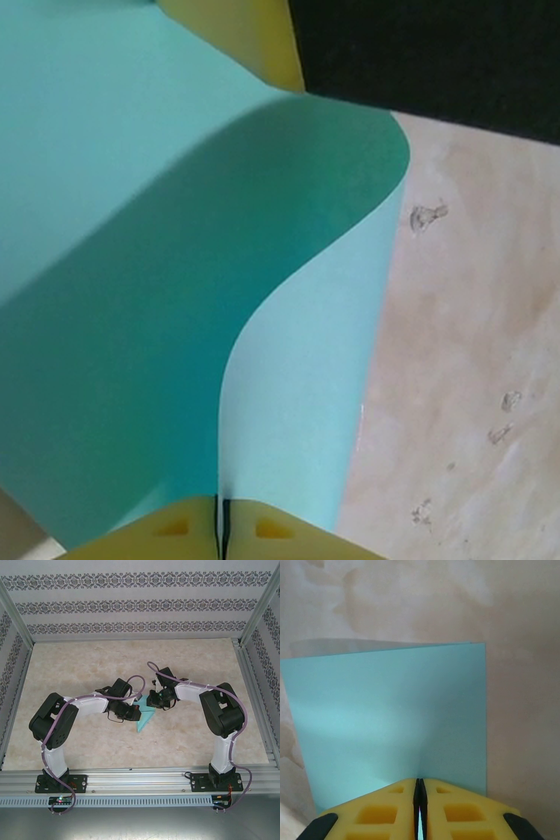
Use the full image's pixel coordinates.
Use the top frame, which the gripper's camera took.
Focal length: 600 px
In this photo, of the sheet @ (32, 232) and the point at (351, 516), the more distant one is the point at (351, 516).
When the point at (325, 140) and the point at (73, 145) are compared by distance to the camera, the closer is the point at (73, 145).
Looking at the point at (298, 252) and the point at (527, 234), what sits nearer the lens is the point at (298, 252).
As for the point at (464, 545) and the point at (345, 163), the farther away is the point at (464, 545).
